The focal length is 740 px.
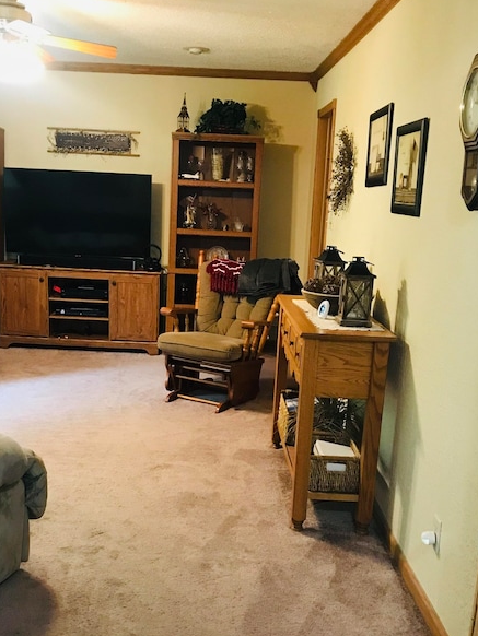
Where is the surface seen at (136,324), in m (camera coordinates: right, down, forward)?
(-0.91, 0.06, 6.56)

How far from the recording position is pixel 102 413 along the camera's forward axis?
15.5ft

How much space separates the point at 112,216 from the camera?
6701mm

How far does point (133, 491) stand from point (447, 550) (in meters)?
1.63

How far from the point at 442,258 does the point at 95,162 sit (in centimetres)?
481

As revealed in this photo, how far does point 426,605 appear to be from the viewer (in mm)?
2554

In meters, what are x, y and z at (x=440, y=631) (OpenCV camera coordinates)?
(0.66, 1.03, 2.39)

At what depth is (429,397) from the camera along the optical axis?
2753mm

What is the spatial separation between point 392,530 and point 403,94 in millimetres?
1971

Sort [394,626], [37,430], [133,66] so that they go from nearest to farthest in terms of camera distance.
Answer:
[394,626] < [37,430] < [133,66]

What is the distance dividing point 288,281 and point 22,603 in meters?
3.27

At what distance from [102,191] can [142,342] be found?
1403 mm

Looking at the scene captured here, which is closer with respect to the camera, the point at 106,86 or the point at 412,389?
the point at 412,389

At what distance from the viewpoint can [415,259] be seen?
3079 millimetres

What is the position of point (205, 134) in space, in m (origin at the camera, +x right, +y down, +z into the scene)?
(-0.29, -1.56, 6.43)

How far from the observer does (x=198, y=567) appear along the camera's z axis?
9.21ft

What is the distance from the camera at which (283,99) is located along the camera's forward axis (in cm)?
676

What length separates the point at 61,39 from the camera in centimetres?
444

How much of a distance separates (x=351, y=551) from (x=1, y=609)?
142cm

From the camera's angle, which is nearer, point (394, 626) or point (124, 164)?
point (394, 626)

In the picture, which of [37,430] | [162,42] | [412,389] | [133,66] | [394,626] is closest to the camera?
[394,626]

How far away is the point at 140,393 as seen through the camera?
5.23m
